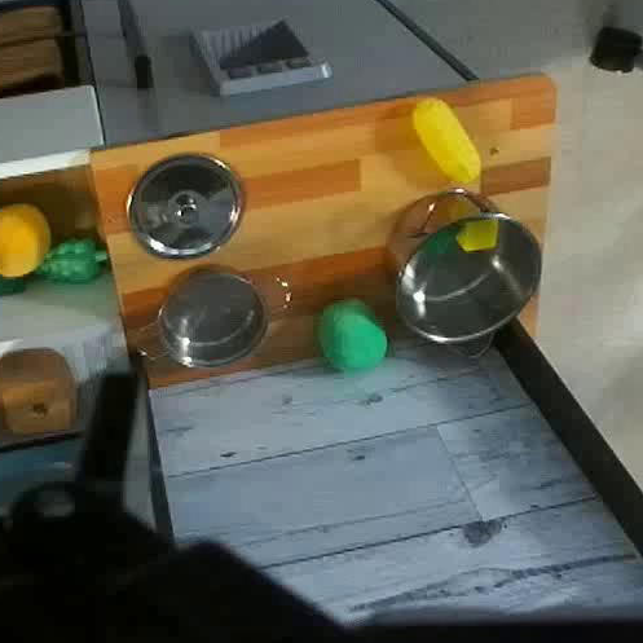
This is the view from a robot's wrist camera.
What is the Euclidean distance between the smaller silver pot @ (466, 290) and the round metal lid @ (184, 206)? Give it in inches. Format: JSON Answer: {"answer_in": 10.0}
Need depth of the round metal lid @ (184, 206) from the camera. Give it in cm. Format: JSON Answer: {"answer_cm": 78.2}
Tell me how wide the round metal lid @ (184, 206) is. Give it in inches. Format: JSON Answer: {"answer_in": 3.7}
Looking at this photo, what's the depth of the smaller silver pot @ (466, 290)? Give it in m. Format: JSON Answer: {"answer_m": 0.824}
